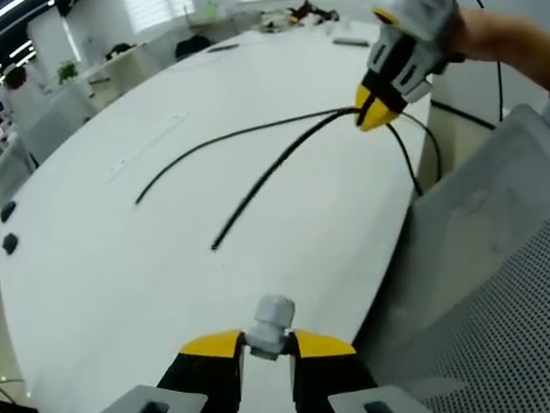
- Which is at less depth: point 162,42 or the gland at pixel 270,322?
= gland at pixel 270,322
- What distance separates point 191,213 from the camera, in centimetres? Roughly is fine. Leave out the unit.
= 39
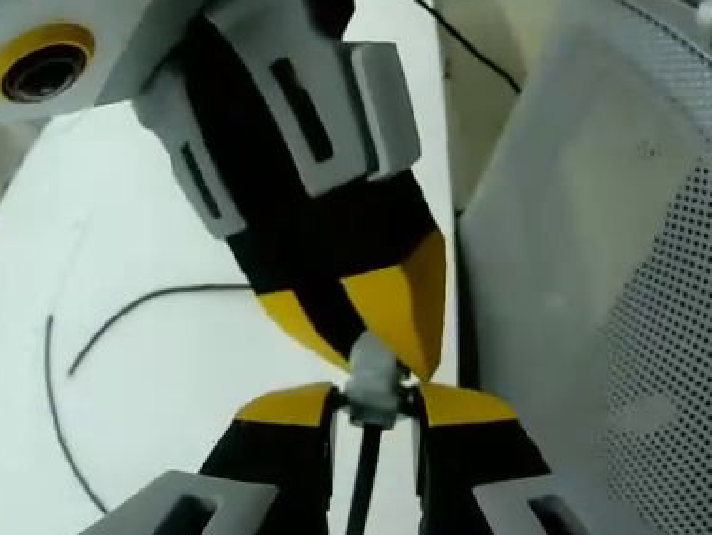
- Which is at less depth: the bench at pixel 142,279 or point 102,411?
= point 102,411
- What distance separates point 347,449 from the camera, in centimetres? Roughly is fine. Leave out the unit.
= 29
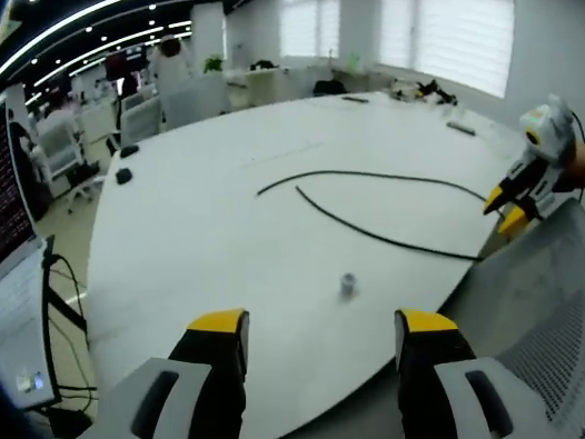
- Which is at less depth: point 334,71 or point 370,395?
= point 370,395
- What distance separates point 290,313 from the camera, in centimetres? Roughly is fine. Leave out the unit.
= 31
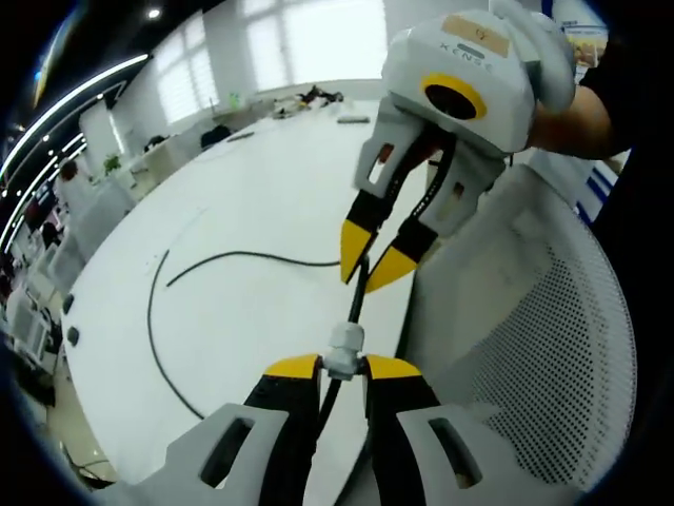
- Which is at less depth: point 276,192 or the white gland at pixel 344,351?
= white gland at pixel 344,351
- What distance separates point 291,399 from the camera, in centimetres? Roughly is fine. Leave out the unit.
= 7
